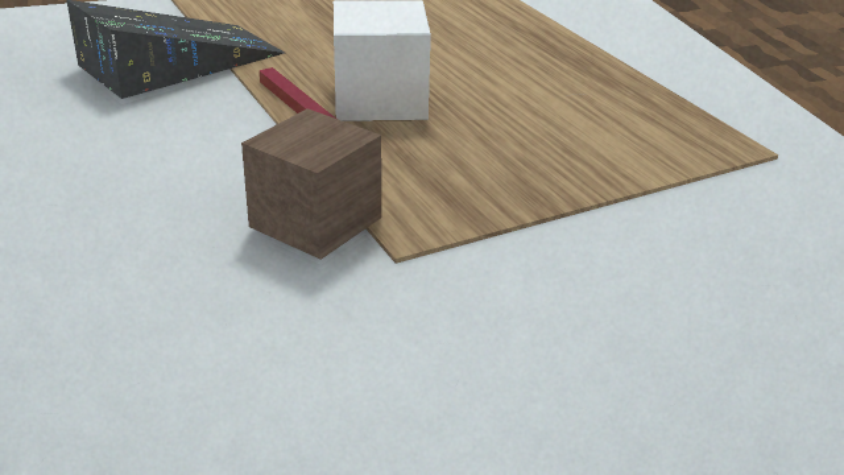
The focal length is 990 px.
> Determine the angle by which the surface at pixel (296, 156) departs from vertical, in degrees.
89
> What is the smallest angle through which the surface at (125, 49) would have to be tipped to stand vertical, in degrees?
0
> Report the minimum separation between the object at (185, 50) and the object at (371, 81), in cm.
5.7
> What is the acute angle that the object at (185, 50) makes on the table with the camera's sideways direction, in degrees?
40
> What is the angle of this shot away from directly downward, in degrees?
57
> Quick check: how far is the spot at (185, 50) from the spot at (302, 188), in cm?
20.5
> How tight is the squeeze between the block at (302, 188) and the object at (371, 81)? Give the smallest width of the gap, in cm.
7.5
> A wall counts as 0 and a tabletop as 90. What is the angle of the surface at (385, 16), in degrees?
90
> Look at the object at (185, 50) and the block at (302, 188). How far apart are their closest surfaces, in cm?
15.3
